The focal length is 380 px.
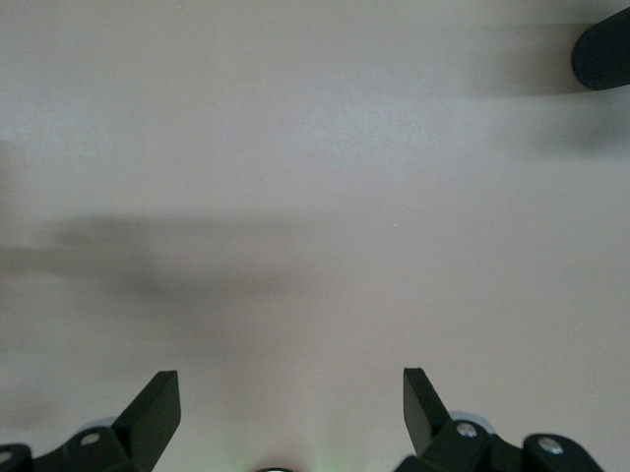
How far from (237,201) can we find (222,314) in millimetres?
192

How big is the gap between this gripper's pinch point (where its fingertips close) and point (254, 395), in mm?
556

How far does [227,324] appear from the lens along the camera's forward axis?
0.639 meters

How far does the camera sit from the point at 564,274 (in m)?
0.626

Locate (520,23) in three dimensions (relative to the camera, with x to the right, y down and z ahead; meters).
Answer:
(0.297, -0.315, 0.553)

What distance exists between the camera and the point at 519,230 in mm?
612

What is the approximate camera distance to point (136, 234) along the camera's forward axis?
1.999 feet

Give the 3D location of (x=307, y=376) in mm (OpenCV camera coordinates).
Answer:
(-17, 240, 659)

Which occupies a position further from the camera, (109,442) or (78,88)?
(78,88)

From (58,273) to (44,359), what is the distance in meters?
0.159

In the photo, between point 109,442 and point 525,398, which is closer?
point 109,442

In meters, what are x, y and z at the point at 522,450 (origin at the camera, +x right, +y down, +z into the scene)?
(0.055, 0.058, 0.102)

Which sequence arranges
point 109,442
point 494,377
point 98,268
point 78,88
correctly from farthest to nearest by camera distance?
point 494,377, point 98,268, point 78,88, point 109,442

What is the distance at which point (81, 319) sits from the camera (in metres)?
0.636

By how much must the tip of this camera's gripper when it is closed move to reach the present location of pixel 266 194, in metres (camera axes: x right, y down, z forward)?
(-0.070, -0.128, 0.435)

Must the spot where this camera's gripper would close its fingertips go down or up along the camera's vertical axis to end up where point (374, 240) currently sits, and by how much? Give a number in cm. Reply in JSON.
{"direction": "up", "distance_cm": 5.5}

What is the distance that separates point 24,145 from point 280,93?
0.402m

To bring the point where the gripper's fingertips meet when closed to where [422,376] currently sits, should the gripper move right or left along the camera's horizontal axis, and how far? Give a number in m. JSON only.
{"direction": "right", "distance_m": 0.052}

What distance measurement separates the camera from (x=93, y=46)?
55.5cm

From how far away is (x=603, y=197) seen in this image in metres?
0.602

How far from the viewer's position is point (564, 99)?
22.58 inches

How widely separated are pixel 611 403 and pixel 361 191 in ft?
1.934

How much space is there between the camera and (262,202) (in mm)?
601

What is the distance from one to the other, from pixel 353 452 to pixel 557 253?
0.496 m

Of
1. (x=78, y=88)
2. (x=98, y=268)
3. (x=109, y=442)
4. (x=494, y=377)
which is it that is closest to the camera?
(x=109, y=442)

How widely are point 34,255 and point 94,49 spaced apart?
0.338 metres
